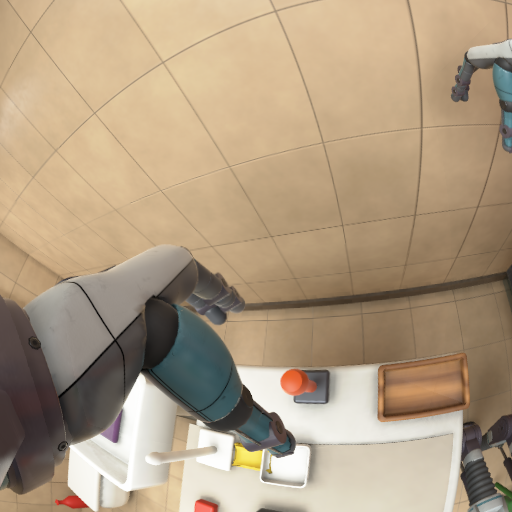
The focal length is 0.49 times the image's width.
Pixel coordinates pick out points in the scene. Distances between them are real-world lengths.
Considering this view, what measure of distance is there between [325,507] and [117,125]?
3.571 feet

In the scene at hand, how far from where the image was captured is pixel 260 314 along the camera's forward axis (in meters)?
1.62

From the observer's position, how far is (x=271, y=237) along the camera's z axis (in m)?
0.98

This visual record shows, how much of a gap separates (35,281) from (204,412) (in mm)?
2300

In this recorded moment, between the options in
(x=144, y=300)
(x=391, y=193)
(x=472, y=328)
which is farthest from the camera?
(x=472, y=328)

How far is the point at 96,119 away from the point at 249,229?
671mm

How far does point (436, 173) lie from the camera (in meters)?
0.59

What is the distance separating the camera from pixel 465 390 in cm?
31.4

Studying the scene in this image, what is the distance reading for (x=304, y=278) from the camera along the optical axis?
1237 mm

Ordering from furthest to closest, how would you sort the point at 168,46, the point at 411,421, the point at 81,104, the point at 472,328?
the point at 472,328 > the point at 81,104 > the point at 168,46 > the point at 411,421

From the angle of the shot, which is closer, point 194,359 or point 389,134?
point 194,359

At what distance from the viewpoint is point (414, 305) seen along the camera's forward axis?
1.23 meters

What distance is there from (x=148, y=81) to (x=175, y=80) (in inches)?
2.91

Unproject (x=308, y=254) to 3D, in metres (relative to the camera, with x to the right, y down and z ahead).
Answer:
(0.225, -0.006, 1.051)

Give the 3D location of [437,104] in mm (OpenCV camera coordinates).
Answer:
(452, -377, 420)

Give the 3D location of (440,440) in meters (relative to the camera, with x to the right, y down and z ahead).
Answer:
(0.368, 0.368, 0.298)

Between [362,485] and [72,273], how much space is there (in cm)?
215.4

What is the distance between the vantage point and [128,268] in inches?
3.73

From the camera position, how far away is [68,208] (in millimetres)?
923

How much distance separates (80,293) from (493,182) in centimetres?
103.1

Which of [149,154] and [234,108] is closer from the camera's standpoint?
[234,108]

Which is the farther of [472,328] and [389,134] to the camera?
[472,328]

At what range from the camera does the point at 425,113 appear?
45.2 cm
